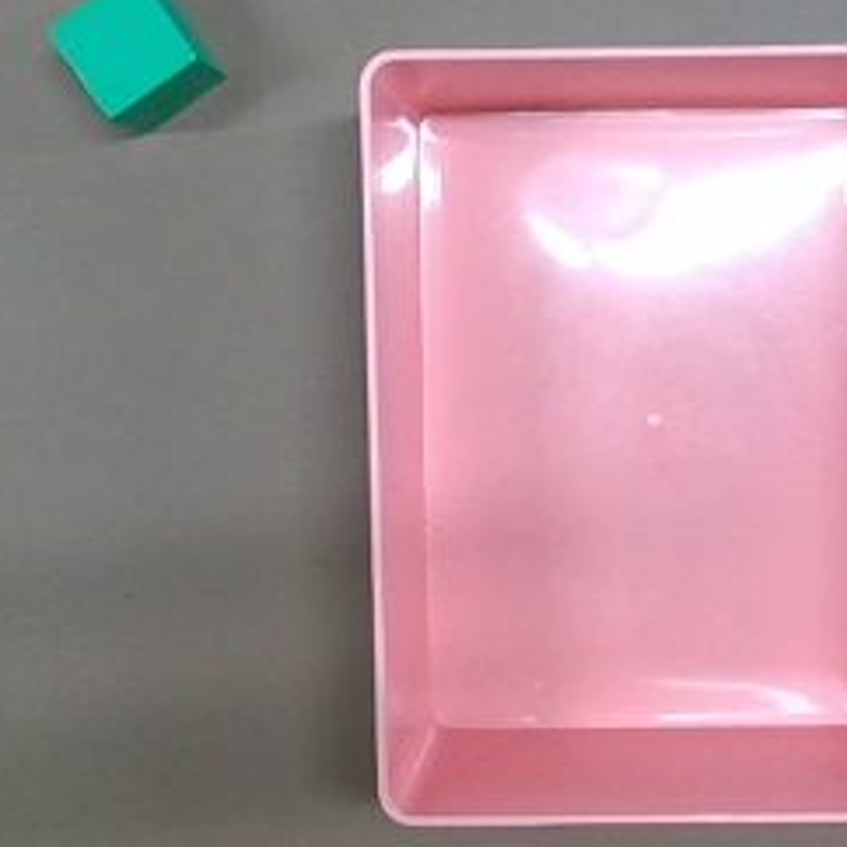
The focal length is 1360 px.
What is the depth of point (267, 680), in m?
0.668
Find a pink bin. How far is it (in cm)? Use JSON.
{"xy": [663, 61], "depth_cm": 55.6}
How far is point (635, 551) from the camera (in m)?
0.656
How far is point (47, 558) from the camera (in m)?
0.664
